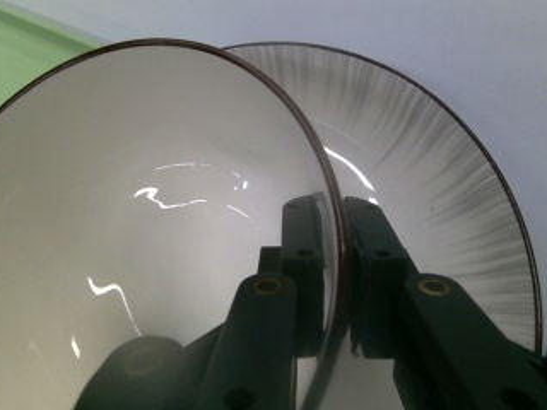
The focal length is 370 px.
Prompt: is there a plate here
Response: yes

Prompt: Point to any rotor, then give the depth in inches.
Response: not visible

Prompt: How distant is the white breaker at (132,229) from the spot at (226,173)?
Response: no white breaker visible

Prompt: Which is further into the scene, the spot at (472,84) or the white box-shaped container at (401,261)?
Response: white box-shaped container not found

